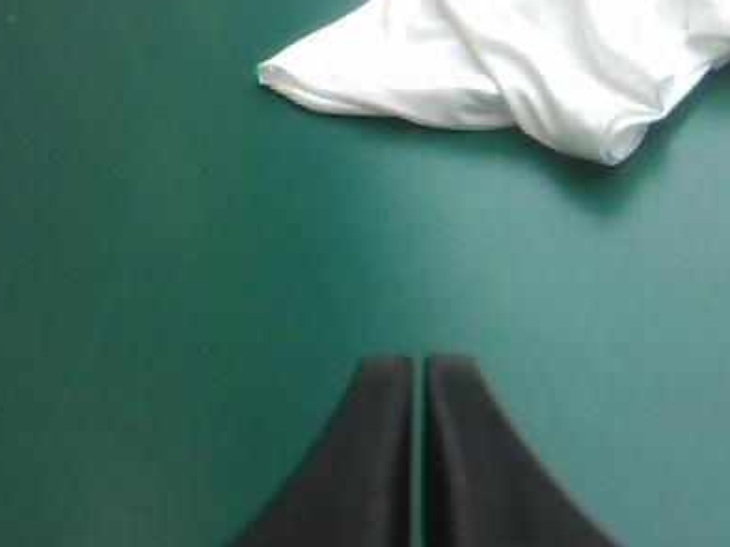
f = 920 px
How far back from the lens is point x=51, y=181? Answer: The camera is 48 centimeters from point x=51, y=181.
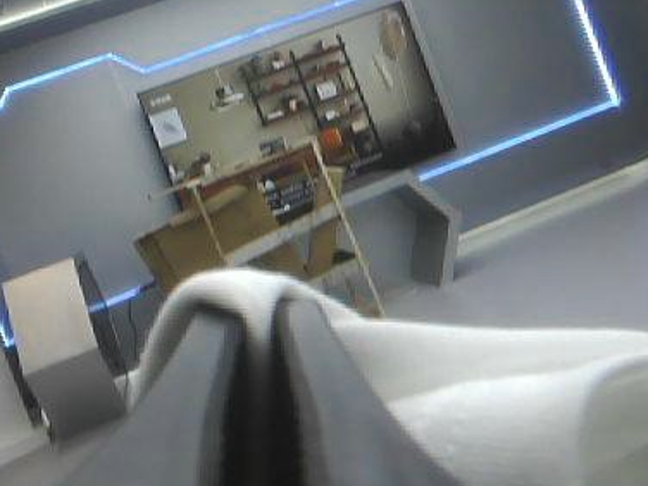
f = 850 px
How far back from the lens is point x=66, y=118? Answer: The camera is 553 centimeters from point x=66, y=118.
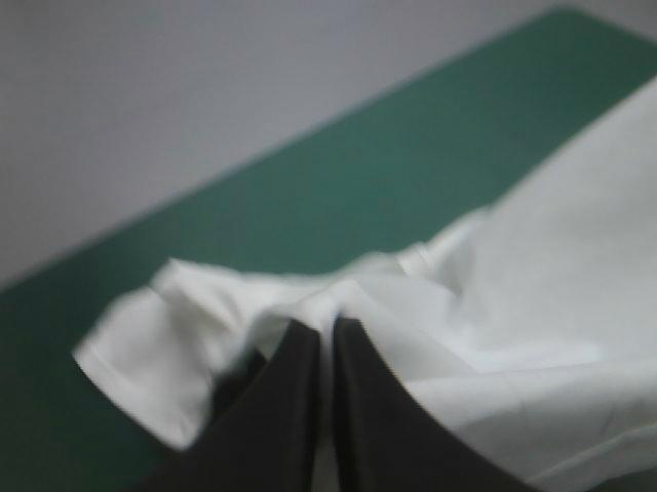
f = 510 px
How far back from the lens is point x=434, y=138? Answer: The camera is 67 centimeters from point x=434, y=138.
